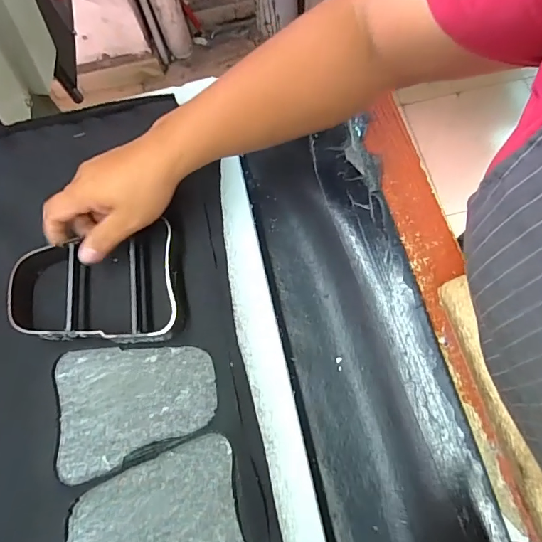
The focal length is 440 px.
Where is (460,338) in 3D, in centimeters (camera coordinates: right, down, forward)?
(17.1, 6.1, 39.5)

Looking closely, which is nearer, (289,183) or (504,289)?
(504,289)

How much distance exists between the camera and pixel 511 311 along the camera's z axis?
24.6 cm

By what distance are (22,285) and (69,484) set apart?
7.31 inches

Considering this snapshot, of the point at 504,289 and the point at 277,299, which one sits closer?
the point at 504,289

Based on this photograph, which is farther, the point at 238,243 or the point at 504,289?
the point at 238,243

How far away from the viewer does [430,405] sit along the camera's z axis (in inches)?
15.12

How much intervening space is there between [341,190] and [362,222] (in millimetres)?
43

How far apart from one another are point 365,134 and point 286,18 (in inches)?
60.59

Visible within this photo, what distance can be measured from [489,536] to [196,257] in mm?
339

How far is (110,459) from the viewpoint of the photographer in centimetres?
38.3

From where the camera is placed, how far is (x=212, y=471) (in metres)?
0.37

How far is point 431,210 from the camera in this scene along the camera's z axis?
1.486ft

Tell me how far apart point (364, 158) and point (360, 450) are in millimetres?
293

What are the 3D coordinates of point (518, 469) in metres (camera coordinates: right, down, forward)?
(0.194, 0.155, 0.341)

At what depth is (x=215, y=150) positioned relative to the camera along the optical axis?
15.37 inches

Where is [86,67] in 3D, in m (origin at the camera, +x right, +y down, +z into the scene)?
(-0.730, -0.807, 1.772)

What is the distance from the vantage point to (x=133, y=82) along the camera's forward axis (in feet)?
6.20

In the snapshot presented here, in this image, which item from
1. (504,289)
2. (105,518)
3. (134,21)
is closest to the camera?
(504,289)

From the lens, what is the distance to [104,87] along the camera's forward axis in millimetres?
1840

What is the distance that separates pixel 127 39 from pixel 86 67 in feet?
0.68

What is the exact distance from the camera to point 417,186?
1.527 ft

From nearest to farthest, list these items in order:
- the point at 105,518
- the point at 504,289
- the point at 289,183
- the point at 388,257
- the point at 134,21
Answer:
1. the point at 504,289
2. the point at 105,518
3. the point at 388,257
4. the point at 289,183
5. the point at 134,21
